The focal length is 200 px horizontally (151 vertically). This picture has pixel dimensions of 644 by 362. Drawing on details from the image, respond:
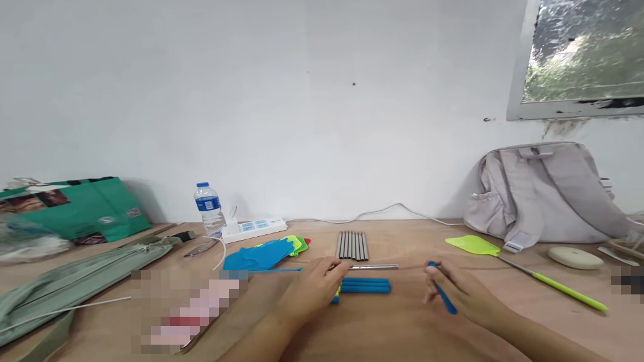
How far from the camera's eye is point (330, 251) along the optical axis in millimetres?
512

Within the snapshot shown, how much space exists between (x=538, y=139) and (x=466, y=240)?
1.653 feet

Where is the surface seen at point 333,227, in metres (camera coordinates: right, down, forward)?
(0.043, 0.212, 0.668)

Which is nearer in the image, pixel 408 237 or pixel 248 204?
pixel 408 237

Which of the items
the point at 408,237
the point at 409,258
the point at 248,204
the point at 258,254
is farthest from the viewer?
the point at 248,204

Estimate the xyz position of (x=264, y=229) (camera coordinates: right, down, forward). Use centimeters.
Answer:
(-18.8, 21.3, 66.6)

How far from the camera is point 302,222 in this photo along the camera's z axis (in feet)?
2.41

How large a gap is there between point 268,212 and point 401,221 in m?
0.50

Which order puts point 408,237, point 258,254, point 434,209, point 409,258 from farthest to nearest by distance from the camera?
1. point 434,209
2. point 408,237
3. point 258,254
4. point 409,258

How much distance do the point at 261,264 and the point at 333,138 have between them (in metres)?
0.51

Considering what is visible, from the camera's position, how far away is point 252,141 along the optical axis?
2.239 ft

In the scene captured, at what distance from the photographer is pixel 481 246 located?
1.564 ft

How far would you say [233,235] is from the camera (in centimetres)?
62.2

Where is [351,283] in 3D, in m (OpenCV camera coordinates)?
(0.058, 0.261, 0.366)

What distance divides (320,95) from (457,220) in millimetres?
721

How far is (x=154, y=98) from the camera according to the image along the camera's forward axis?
26.30 inches

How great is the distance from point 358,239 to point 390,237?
0.322 ft

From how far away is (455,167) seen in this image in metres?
0.64

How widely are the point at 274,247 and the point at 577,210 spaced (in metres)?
0.82

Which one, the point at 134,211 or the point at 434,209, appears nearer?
the point at 434,209

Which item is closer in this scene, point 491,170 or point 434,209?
point 491,170

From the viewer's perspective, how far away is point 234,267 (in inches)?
18.58

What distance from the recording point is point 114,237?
726 mm
